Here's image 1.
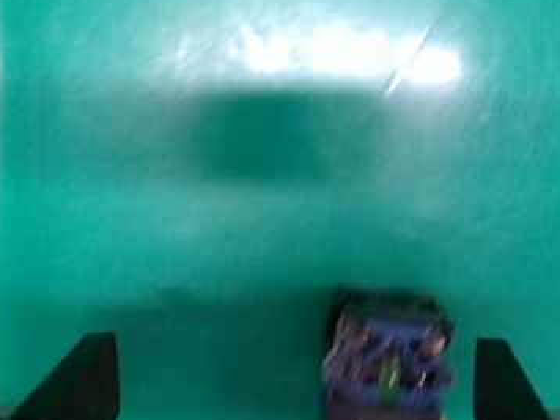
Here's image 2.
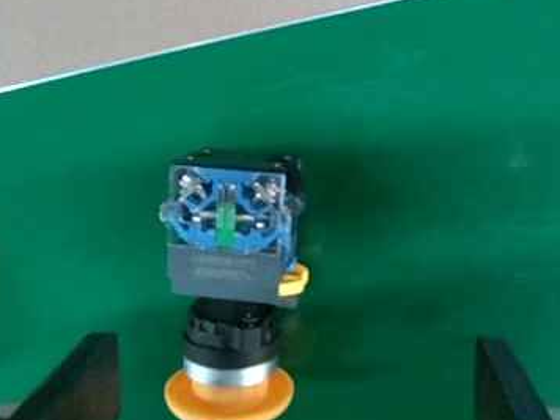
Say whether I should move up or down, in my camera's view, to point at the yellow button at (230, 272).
Up.
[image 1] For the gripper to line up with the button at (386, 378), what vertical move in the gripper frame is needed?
Down by 1.0 centimetres.
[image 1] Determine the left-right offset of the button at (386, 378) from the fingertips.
Right by 2.3 centimetres.
